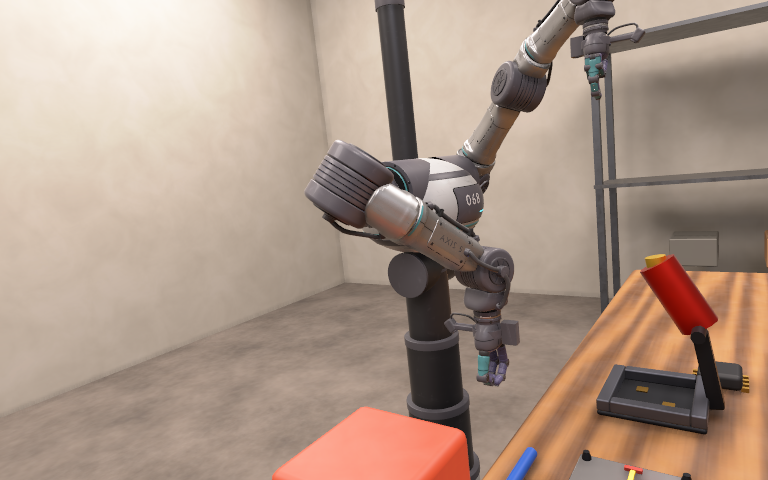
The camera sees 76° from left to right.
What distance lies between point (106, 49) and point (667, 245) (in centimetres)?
437.9

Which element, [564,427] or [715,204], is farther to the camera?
[715,204]

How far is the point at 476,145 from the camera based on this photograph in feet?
3.410

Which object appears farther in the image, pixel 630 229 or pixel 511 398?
pixel 630 229

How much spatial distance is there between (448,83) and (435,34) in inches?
18.08

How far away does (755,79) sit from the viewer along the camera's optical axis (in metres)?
3.252

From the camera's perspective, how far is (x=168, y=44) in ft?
12.864

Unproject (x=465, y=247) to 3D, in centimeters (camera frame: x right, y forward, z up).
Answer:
(10.4, 62.7, -1.0)

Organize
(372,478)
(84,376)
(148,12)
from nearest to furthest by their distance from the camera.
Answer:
(372,478) < (84,376) < (148,12)

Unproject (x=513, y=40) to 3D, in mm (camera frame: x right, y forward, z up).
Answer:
(1080, 4100, 1664)

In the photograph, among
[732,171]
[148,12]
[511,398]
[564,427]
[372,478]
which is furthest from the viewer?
[148,12]

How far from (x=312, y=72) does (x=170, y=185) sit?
2118 millimetres

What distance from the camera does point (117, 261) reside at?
3590 millimetres

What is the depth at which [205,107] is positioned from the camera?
419.2cm

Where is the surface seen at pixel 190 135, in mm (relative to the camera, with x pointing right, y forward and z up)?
(-1604, 4076, 866)

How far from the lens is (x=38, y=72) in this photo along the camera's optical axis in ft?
10.460

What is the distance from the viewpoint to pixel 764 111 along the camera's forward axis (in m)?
3.255

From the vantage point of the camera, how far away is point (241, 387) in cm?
307.1

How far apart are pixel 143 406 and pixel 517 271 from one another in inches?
123.13

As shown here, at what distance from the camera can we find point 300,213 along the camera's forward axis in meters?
5.102

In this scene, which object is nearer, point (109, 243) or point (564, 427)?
point (564, 427)

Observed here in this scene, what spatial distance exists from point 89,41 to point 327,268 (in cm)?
299.0

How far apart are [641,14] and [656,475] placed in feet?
12.619
